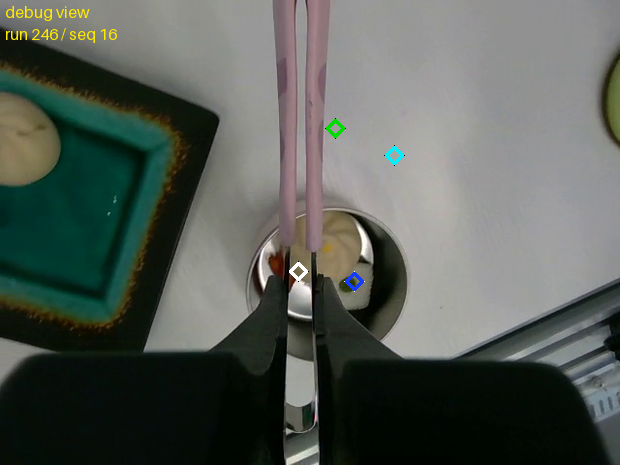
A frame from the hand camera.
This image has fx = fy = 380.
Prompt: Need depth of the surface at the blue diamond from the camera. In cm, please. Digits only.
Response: 30

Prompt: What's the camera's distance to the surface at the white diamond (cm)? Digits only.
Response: 29

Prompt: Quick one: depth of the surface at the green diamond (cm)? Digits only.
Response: 30

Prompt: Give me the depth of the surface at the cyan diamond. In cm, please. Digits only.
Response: 31

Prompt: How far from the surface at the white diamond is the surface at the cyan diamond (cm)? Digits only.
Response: 12

